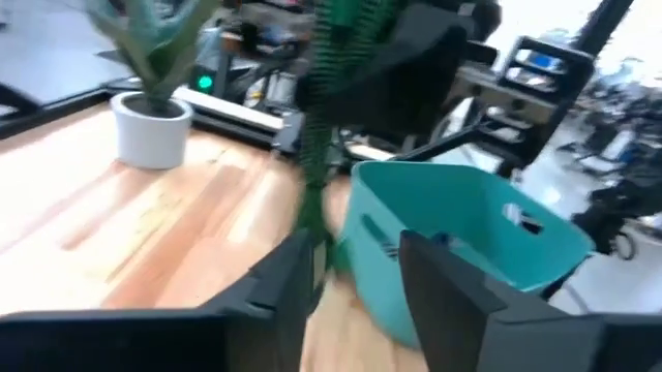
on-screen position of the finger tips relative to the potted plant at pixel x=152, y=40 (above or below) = below
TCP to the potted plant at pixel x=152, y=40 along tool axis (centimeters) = 33.2
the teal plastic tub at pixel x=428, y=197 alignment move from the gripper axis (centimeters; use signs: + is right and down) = [12.6, 12.1]
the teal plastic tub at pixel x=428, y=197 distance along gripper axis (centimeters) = 35.2
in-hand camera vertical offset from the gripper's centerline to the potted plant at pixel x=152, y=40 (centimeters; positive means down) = -8.6
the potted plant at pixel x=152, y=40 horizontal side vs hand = left
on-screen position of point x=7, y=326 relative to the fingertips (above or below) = below
